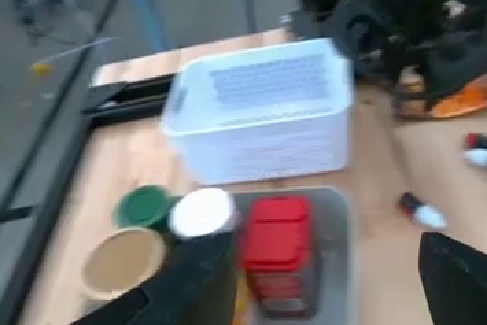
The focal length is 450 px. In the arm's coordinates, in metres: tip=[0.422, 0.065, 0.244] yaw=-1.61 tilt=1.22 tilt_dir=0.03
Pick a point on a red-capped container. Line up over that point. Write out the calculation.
Red-capped container: pixel (280, 250)
Where the gripper would land: below the image
Gap right in the image: about -0.050 m
Gap up in the image: about 0.138 m
Image right, in the arm's axes = (cos(yaw), sin(yaw)) = (cos(-1.61), sin(-1.61)) = (-0.039, -0.999)
Image up, in the arm's axes = (-sin(yaw), cos(yaw)) = (0.999, -0.039)
Move = gap right * image right + gap up * image up = -0.050 * (-0.039, -0.999) + 0.138 * (0.999, -0.039) = (0.140, 0.045) m
New position = tip + move = (0.422, 0.065) + (0.140, 0.045) = (0.562, 0.110) m
Length of the move = sqrt(0.140^2 + 0.045^2) = 0.147 m
Lined up to begin with (within 0.02 m)? 0.147 >= 0.02, so no
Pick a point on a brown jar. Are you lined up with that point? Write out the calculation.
Brown jar: pixel (124, 261)
Where the gripper would land: below the image
Gap right in the image: about -0.151 m
Gap up in the image: about 0.120 m
Image right, in the arm's axes = (cos(yaw), sin(yaw)) = (cos(-1.61), sin(-1.61)) = (-0.039, -0.999)
Image up, in the arm's axes = (-sin(yaw), cos(yaw)) = (0.999, -0.039)
Move = gap right * image right + gap up * image up = -0.151 * (-0.039, -0.999) + 0.120 * (0.999, -0.039) = (0.126, 0.146) m
New position = tip + move = (0.422, 0.065) + (0.126, 0.146) = (0.548, 0.211) m
Length of the move = sqrt(0.126^2 + 0.146^2) = 0.193 m
Lined up (within 0.02 m)? 0.193 >= 0.02, so no
